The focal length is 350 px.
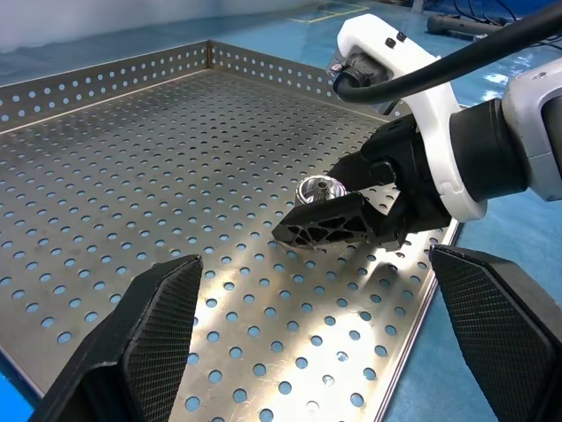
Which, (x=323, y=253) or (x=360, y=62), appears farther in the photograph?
(x=323, y=253)

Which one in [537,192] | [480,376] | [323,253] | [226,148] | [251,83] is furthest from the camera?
[251,83]

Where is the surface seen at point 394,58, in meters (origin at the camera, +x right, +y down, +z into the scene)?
(0.050, -0.067, 0.153)

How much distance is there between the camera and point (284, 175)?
0.285 m

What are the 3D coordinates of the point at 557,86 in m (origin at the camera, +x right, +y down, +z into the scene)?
(0.099, -0.045, 0.123)

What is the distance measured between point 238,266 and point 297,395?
0.263 feet

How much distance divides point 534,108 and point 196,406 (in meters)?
0.179

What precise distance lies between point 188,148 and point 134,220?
0.097 metres

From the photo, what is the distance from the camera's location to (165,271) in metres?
0.085

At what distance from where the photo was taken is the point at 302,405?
14.9 centimetres

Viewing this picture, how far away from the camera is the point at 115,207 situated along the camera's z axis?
24.0 cm

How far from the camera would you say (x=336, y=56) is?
0.543 ft

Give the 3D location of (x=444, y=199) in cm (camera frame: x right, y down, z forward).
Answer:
(7.5, -0.5, 16.0)

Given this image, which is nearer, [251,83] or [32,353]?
[32,353]

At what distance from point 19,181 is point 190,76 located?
9.88 inches

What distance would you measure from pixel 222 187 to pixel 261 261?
0.080 meters

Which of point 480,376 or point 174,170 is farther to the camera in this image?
point 174,170

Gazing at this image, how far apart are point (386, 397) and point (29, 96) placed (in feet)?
1.180

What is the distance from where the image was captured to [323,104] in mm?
403

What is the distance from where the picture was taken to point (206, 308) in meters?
0.182

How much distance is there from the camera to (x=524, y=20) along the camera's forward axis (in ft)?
0.330

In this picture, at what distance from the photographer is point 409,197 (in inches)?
7.15

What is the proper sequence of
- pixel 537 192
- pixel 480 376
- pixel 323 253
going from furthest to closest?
1. pixel 323 253
2. pixel 537 192
3. pixel 480 376
